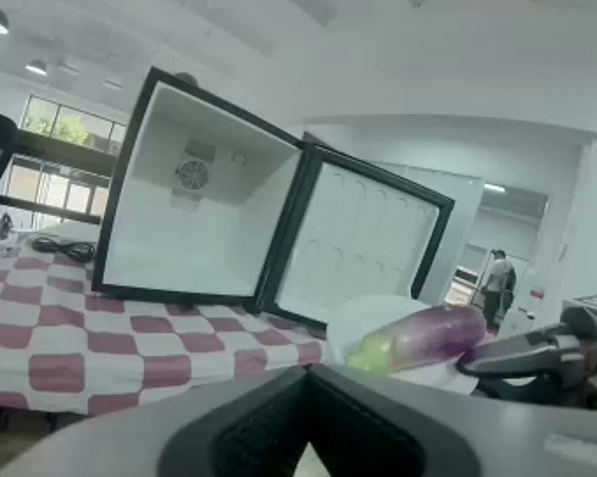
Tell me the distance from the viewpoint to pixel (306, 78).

The distance between the lens and pixel (306, 78) is 3.39 m.

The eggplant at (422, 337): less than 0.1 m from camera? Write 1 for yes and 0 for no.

0

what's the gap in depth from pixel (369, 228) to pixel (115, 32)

Depth-wise, pixel (115, 32) exceeds pixel (369, 228) by 2.33 m.

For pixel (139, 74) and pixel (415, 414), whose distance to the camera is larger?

From the camera's viewpoint, the farther of pixel (139, 74) and pixel (415, 414) is pixel (139, 74).

